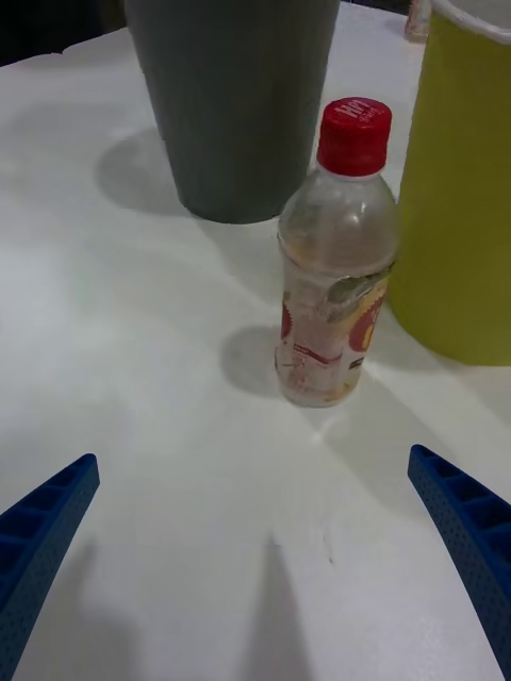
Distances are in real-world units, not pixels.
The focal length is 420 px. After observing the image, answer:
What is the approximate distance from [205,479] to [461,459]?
184mm

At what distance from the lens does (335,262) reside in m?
0.21

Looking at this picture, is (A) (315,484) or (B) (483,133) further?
(A) (315,484)

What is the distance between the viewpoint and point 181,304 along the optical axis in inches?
15.54

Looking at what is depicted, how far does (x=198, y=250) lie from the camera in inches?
17.41

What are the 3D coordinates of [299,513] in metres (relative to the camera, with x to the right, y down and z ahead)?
(0.032, 0.112, 0.276)

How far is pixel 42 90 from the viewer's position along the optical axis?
0.70 metres

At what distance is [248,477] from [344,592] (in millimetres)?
91

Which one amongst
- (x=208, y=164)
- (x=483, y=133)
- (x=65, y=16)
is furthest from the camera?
(x=65, y=16)

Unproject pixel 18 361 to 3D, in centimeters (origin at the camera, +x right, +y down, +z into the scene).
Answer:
(-19.7, 1.5, 35.2)

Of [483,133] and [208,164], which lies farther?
[208,164]

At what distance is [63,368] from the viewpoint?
348 millimetres

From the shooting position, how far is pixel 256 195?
44.0 cm

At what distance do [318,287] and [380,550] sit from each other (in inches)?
6.74

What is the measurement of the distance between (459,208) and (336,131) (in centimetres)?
12.1

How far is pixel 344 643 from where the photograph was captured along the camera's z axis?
231 millimetres

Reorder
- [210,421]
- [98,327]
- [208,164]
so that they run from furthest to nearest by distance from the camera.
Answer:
[208,164] > [98,327] > [210,421]

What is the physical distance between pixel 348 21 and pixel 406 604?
1.04 metres

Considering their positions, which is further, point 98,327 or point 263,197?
point 263,197

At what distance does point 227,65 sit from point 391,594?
0.39 metres

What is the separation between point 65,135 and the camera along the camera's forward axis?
0.60 metres

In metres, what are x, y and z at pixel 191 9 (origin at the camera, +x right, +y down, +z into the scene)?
(-0.043, -0.239, 0.294)

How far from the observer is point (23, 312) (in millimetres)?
388
